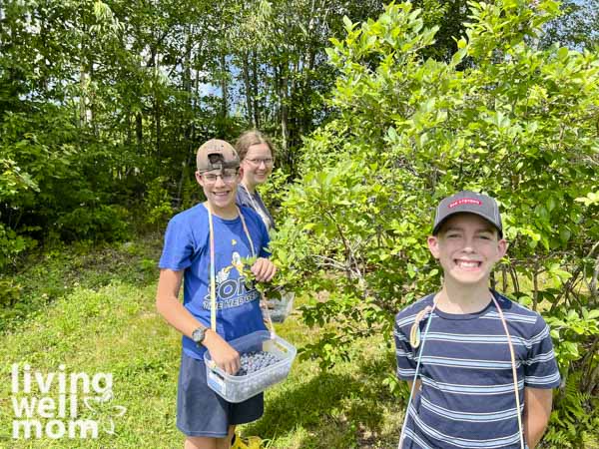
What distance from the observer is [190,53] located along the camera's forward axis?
967 cm

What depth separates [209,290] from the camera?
1922 millimetres

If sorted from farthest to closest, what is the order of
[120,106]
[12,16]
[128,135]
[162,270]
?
[128,135], [120,106], [12,16], [162,270]

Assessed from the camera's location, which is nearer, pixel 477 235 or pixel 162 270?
pixel 477 235

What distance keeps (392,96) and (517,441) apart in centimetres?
155

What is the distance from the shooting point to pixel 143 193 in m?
9.80

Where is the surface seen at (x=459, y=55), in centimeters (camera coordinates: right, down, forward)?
(74, -78, 194)

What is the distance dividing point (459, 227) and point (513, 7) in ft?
3.55

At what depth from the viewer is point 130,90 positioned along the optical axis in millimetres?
7941

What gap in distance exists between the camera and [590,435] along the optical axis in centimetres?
272

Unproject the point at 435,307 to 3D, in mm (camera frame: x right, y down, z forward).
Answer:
(477, 292, 1473)

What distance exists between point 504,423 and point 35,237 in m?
8.04

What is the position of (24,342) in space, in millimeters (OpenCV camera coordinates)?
(-2885, 1241, 4410)

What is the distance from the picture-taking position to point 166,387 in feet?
12.1

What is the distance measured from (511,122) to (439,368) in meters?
1.12

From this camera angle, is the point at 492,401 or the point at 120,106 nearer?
the point at 492,401

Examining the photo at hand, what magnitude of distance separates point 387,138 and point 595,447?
2.44 meters

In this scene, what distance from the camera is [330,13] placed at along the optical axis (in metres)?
12.2

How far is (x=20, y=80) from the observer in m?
6.75

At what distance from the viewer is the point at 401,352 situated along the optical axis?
1.54 meters

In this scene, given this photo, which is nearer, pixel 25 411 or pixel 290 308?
pixel 290 308

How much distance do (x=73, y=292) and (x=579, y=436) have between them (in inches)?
226

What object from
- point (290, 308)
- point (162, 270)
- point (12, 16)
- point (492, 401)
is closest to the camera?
point (492, 401)
